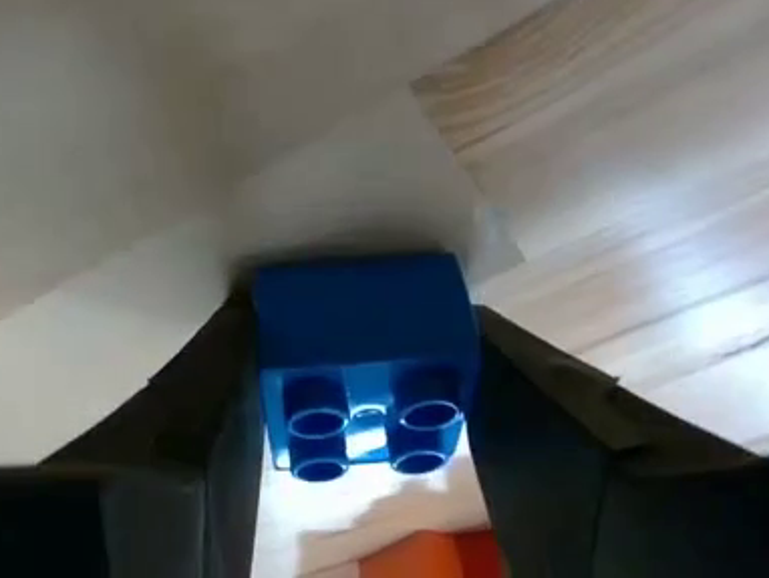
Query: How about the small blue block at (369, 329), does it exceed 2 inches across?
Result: No.
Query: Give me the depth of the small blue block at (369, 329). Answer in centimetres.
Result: 9.5 centimetres.
